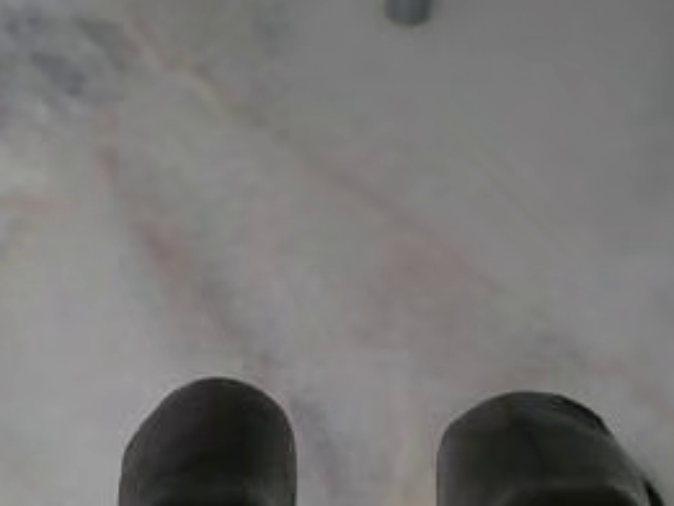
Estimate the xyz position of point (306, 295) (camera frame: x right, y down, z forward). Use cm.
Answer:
(-1.9, 2.6, 62.3)

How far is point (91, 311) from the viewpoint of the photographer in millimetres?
637

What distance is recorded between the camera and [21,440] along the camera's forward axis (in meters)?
0.639

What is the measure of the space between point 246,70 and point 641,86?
225 mm

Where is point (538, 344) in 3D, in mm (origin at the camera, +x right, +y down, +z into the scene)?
(115, 53, 608)

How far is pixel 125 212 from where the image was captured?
0.637 m

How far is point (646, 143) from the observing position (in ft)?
1.987

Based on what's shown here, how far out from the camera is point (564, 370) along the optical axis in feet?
1.987

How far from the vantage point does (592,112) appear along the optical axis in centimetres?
60.9

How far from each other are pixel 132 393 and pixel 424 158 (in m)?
0.224

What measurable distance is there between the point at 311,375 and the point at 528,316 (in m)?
0.131

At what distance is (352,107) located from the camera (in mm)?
624

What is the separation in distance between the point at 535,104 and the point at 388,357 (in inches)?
6.53

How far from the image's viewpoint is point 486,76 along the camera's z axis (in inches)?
24.29

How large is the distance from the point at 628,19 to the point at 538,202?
112 mm

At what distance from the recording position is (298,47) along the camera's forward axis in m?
0.630

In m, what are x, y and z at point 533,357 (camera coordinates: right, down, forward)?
(0.112, 0.061, 0.608)

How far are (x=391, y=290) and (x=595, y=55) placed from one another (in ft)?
0.568
